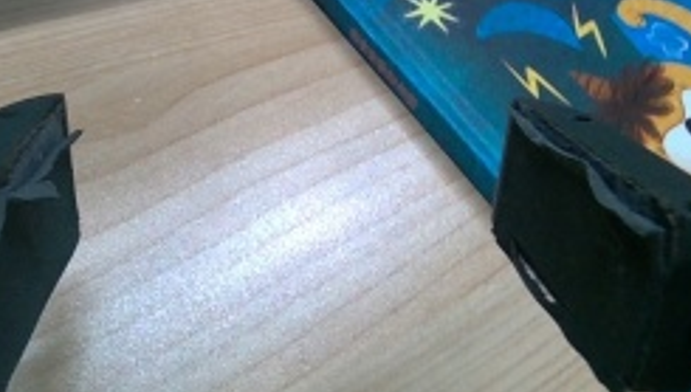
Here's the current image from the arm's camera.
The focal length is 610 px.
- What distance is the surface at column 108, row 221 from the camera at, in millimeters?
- I'd estimate 123 millimeters.
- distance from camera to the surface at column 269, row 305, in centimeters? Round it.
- Maybe 13 centimeters.
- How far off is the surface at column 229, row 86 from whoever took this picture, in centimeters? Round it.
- 15 centimeters or so.
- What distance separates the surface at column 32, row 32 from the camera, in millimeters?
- About 140 millimeters from the camera.
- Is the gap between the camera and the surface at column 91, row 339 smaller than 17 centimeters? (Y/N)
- Y
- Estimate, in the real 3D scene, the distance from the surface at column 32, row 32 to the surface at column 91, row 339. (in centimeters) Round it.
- Best guess: 8 centimeters.
